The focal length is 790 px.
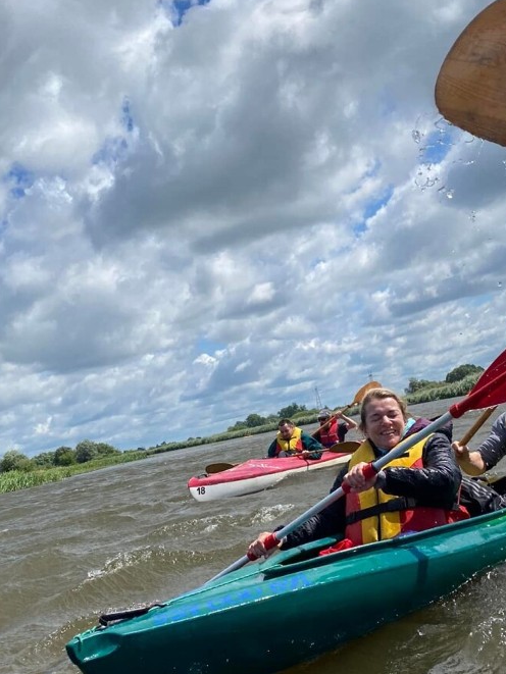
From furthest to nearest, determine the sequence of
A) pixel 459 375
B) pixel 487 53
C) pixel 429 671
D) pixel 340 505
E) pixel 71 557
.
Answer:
pixel 459 375
pixel 71 557
pixel 340 505
pixel 429 671
pixel 487 53

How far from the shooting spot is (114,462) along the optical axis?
54.5m

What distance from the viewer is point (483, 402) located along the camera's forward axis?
5.07 m

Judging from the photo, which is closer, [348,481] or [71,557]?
[348,481]

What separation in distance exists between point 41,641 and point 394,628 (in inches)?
104

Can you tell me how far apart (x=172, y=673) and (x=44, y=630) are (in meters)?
2.71

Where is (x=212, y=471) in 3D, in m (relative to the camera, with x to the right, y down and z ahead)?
(-0.72, 2.44, 14.06)

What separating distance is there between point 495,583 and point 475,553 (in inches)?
8.2

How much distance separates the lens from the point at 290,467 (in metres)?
13.9

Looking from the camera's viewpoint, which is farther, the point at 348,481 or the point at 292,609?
the point at 348,481

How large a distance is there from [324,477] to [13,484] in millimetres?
23946

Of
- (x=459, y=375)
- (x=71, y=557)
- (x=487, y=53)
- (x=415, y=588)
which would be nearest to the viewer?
(x=487, y=53)

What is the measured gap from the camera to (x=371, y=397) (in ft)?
16.4

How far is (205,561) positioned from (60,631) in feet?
6.10

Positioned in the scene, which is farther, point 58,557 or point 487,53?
point 58,557

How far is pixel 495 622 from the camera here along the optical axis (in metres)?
3.82

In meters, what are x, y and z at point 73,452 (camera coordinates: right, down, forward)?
(-15.99, 10.47, 71.11)

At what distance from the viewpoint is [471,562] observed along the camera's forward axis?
14.6ft

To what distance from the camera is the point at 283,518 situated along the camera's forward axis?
9.02 metres

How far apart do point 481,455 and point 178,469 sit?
2089 centimetres

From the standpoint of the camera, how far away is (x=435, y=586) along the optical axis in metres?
4.26

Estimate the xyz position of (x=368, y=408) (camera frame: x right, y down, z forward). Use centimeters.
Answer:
(74, 46, 495)

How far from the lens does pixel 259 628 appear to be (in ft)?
11.6
